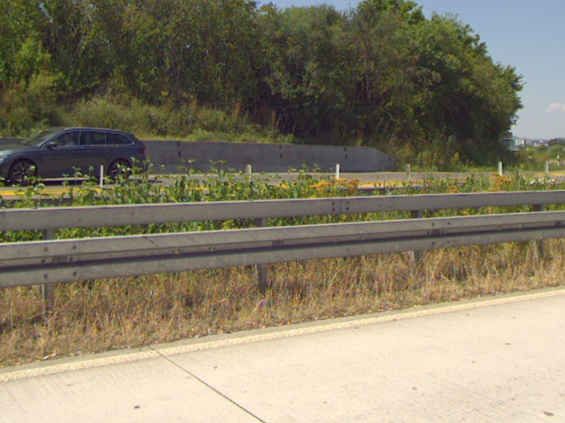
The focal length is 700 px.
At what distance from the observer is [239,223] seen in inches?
279

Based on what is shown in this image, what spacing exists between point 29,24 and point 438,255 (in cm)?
1935

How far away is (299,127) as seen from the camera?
29.4m

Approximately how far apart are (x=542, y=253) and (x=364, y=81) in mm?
27111

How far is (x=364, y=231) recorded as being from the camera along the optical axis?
7037mm

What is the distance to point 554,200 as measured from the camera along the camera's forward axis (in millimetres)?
9828

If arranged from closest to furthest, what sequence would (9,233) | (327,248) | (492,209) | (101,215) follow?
(101,215), (9,233), (327,248), (492,209)

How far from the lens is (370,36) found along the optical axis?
109ft

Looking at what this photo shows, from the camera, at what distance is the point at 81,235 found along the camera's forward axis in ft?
21.3

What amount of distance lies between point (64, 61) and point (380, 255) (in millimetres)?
18835

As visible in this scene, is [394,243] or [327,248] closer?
[327,248]

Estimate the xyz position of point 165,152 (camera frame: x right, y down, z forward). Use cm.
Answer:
(-329, -159, 1937)

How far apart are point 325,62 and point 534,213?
25.8 metres

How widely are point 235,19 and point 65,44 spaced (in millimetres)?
7277

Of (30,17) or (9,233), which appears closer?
(9,233)

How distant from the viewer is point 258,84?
29439 mm

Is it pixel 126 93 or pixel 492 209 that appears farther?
pixel 126 93

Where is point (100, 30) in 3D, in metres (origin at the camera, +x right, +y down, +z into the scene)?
(-6.95, -6.66, 25.66)

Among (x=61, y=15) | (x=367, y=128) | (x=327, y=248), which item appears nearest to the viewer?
(x=327, y=248)

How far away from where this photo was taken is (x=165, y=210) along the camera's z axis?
5888 millimetres

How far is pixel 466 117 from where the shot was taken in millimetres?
51616

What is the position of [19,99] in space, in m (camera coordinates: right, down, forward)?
(-8.30, -3.38, 21.15)

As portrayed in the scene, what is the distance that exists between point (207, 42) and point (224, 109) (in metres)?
3.15
